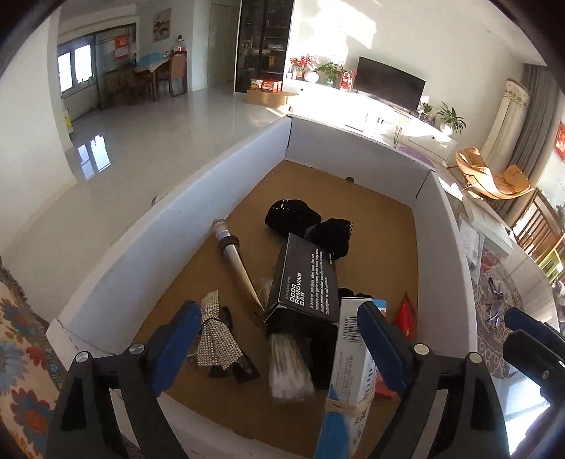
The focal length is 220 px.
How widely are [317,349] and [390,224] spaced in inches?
10.78

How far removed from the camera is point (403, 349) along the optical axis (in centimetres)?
6.7

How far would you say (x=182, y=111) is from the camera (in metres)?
2.26

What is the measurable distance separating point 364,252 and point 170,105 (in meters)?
3.50

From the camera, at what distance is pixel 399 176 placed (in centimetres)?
37.0

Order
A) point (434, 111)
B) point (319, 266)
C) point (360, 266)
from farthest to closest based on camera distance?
1. point (434, 111)
2. point (360, 266)
3. point (319, 266)

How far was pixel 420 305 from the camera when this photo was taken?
23.7 centimetres

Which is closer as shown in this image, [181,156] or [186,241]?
[186,241]

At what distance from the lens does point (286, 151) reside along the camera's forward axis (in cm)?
43.8

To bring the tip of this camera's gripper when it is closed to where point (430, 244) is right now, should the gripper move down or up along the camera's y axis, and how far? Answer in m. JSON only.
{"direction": "up", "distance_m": 0.038}

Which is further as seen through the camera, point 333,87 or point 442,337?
point 333,87

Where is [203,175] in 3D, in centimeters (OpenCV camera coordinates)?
(-8.2, -7.9, 22.3)

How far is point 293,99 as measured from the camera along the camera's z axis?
7.516ft

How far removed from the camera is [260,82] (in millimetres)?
2244

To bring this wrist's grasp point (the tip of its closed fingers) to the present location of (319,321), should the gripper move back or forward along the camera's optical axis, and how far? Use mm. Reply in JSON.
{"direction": "forward", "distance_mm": 39}

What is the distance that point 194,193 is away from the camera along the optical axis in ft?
0.72

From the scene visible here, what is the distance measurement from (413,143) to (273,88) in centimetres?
191.2

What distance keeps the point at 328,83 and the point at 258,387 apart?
10.117ft

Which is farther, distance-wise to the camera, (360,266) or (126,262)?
(360,266)

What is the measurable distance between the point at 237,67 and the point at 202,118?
130.5cm

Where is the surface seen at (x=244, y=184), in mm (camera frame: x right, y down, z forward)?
(-52, -98, 331)

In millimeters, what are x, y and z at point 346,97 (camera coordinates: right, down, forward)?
(845, -1828, 2116)

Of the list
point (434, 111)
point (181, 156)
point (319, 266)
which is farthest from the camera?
point (434, 111)

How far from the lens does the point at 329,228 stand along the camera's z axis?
24.6 cm

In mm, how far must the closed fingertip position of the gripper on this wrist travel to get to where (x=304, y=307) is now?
48

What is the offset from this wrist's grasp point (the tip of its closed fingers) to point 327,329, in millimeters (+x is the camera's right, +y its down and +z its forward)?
(43, 36, 43)

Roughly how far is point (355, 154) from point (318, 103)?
8.386 feet
